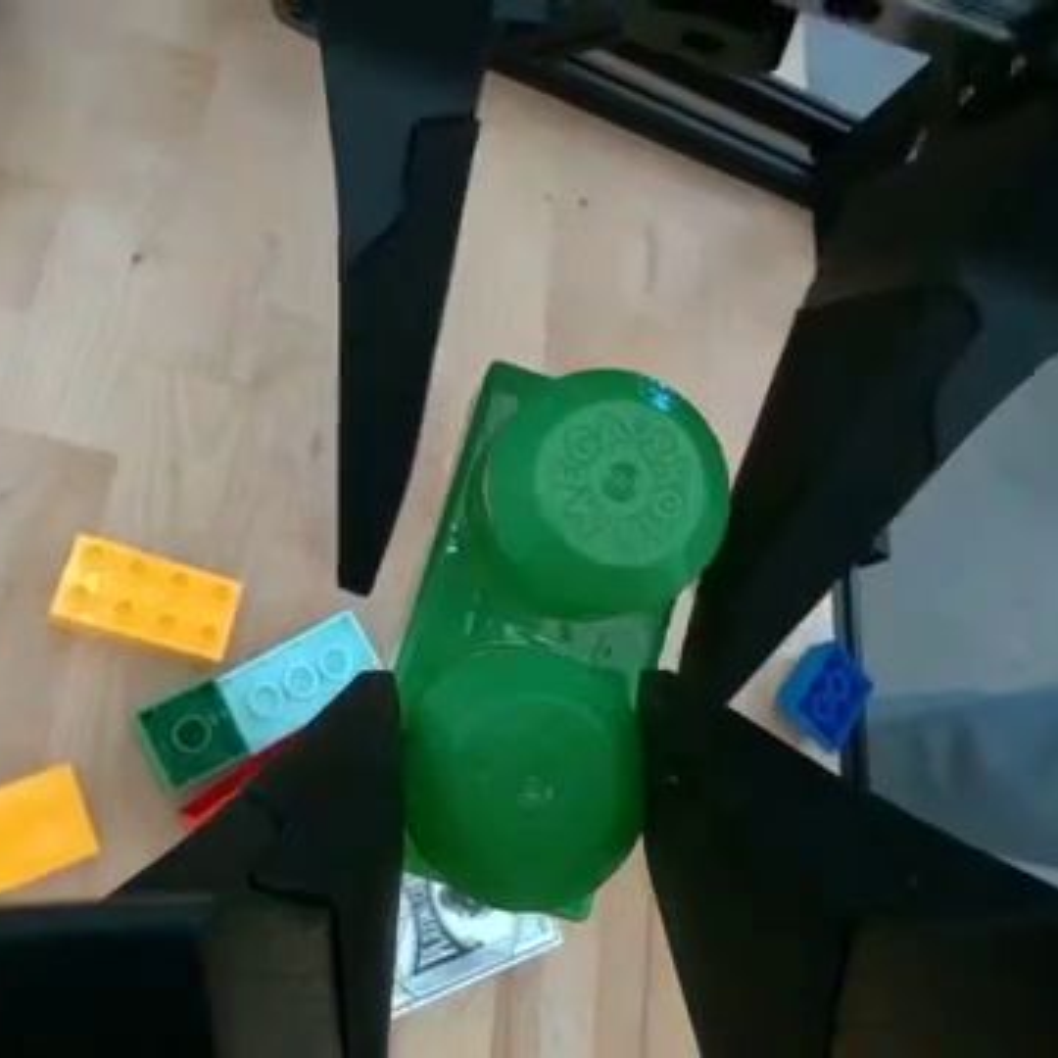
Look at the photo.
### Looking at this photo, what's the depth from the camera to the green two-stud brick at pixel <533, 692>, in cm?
9.7 centimeters

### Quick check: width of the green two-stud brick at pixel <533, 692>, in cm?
2.8 centimeters

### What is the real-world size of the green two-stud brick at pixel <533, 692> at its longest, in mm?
57 millimeters

